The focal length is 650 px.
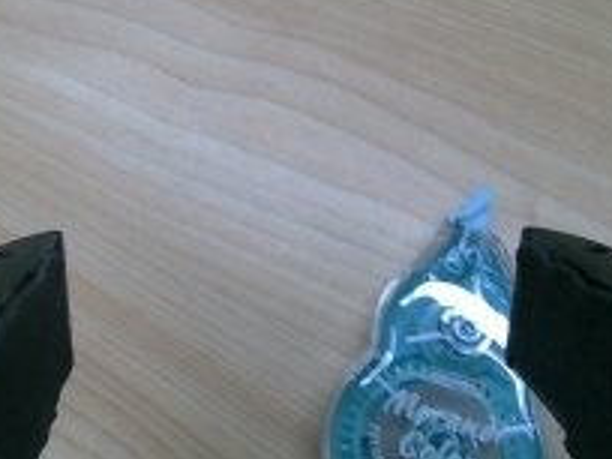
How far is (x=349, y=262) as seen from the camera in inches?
7.20

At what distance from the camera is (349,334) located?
175 mm

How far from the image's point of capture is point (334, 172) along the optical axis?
194 millimetres

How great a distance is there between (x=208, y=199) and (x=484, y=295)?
79 millimetres

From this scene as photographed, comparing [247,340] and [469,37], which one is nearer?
[247,340]

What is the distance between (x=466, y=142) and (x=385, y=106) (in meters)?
0.026

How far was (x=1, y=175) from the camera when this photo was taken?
0.187 m

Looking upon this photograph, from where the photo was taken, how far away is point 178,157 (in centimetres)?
19.3

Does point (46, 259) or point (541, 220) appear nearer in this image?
point (46, 259)

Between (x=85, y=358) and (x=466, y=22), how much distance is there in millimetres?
158

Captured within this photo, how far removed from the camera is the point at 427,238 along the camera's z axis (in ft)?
0.615

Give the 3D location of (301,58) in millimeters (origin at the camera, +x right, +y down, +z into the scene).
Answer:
(-2, -55, 210)

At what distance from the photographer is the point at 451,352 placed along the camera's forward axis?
16.4 cm

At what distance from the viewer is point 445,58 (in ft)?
0.697

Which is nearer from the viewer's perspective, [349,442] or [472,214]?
[349,442]

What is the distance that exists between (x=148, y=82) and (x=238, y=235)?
6.0 cm

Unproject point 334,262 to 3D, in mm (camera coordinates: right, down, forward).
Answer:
(7, 9, 183)

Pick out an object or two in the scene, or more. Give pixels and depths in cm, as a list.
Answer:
- teal correction tape roller [436, 439]: 15.4 cm
